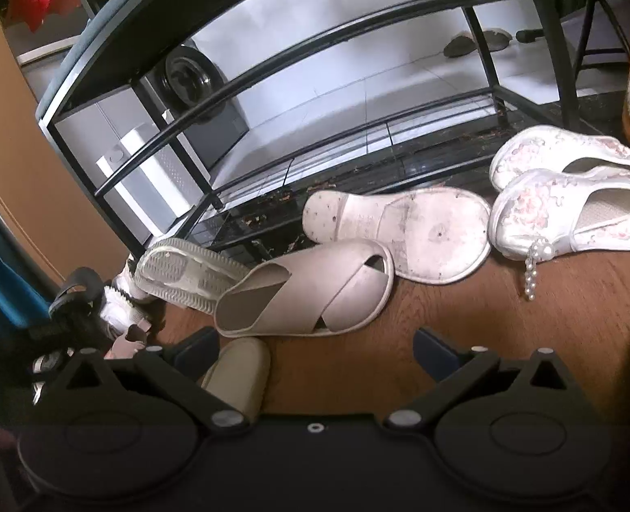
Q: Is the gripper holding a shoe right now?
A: No, there's nothing between the gripper's jaws.
Q: So how far is the white appliance @ (152,172) from the upturned white sole @ (400,233)?
A: 82.2 centimeters
Q: Work out which of the beige cross-strap slide @ (310,294) and the white appliance @ (152,172) is closer to the camera.
A: the beige cross-strap slide
Q: depth of the upturned white sole @ (400,233)
A: 29.8 centimeters
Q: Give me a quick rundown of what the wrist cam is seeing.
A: Assorted slippers and shoes are scattered on a brown wood-look floor next to a black metal rack. A pair of white floral shoes is on the right, with more footwear piled on the left. Behind the rack there's a pale tiled floor, and the black gripper fills the bottom of the frame.
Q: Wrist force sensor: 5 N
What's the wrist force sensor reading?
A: The wrist force sensor reads 5 N.
